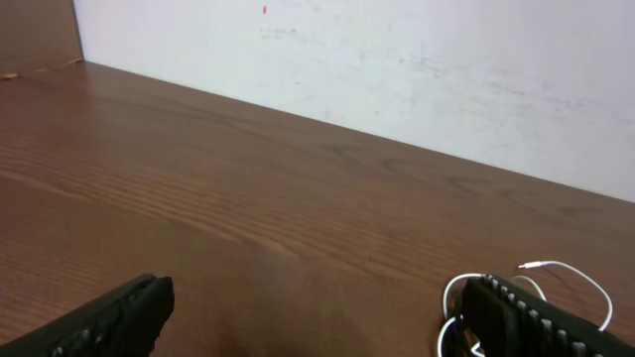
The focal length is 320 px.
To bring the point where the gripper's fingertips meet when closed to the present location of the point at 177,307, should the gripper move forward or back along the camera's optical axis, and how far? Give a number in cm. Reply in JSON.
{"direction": "forward", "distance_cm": 15.5}

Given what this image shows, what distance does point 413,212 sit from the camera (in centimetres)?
42.4

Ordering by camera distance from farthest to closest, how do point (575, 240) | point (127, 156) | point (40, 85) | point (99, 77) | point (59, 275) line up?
point (99, 77) → point (40, 85) → point (575, 240) → point (127, 156) → point (59, 275)

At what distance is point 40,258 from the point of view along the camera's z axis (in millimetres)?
260

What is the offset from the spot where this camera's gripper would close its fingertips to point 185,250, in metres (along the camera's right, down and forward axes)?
(-0.124, 0.033, 0.202)

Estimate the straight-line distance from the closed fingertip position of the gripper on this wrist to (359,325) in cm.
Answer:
20.1

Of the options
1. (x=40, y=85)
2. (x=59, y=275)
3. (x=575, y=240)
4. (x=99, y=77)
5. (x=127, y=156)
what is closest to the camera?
(x=59, y=275)

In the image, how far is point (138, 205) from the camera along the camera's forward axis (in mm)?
331

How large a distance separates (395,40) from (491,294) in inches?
20.17

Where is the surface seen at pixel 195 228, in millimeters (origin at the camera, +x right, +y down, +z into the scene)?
(-124, 50, 322)

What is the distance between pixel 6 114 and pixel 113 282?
33.3 centimetres

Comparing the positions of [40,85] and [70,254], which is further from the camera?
[40,85]

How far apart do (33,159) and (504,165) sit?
0.707 m

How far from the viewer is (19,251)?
0.261 m

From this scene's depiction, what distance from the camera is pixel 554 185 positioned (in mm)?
588

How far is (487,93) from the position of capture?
1.770 ft

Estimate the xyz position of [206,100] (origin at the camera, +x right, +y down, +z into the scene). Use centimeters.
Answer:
(-20.4, -14.1, 57.9)

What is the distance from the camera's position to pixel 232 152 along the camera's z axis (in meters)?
0.455

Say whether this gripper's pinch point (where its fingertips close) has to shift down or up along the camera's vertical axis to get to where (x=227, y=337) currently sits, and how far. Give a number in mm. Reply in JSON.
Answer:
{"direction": "down", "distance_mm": 85}

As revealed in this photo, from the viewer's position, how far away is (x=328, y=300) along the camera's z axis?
0.285 meters

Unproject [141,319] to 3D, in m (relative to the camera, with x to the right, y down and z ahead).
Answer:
(-0.043, 0.034, 0.077)

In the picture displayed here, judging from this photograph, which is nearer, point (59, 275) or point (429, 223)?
point (59, 275)

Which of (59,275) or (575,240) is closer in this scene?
(59,275)

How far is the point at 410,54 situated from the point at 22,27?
614 mm

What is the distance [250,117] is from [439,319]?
1.385 feet

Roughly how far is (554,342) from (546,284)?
38.0 cm

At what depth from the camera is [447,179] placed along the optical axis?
1.710 ft
